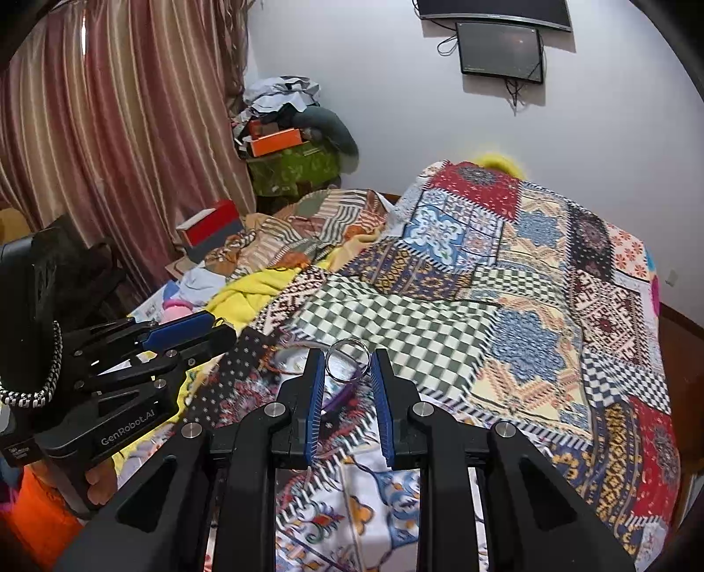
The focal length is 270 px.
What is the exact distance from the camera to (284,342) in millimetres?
350

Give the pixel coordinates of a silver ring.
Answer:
(347, 360)

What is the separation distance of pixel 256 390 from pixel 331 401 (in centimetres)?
11.4

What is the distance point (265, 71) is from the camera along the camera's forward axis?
1.480 metres

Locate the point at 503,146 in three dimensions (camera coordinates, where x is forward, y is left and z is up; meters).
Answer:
(1.034, -0.792, 0.713)

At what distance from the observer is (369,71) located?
115.1cm

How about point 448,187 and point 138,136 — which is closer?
point 448,187

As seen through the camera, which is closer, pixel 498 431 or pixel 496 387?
pixel 498 431

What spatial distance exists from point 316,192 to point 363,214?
0.303 meters

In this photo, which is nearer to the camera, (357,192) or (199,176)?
(357,192)

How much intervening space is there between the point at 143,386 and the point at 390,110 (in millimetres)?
1618

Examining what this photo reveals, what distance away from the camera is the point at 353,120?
1.441m

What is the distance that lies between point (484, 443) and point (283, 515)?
9.09 inches

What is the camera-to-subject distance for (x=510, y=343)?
11.28 inches

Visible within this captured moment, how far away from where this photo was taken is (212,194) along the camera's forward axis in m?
1.560

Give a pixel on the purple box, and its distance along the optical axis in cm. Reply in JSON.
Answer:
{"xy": [339, 398], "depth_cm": 26.9}

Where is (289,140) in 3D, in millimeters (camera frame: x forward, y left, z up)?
(1306, 296, 823)

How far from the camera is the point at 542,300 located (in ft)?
1.178

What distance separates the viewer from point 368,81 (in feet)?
3.948
